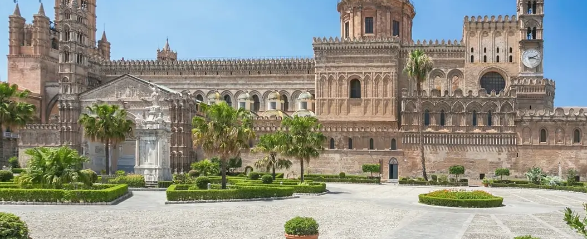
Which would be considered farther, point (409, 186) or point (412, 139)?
point (412, 139)

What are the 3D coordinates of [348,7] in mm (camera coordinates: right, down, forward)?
(6829, -13996, 66369)

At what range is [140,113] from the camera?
58052 millimetres

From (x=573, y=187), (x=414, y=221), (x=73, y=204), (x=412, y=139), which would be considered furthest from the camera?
(x=412, y=139)

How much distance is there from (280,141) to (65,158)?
17.2m

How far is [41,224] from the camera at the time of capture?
17972 millimetres

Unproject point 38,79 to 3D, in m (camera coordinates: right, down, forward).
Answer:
(-32.56, -5.09, 67.06)

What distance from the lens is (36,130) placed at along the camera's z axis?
195 ft

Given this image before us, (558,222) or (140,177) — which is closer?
(558,222)

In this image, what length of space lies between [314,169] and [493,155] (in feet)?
58.9

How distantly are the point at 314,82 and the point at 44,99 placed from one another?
1368 inches

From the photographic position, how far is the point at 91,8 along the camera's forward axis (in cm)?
7707

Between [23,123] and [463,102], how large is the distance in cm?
4224

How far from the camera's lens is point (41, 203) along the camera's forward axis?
2434 centimetres

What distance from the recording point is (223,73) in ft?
226

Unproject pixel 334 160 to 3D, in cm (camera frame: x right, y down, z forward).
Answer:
(430, 426, 5527)

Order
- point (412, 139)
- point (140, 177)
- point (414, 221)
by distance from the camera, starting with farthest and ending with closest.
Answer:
point (412, 139)
point (140, 177)
point (414, 221)

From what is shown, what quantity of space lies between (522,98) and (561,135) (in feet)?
19.8

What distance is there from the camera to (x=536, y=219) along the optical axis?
21203mm

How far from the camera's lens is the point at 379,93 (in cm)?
5990

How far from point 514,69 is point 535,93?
3.90 meters

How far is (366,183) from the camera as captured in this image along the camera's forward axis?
48139mm
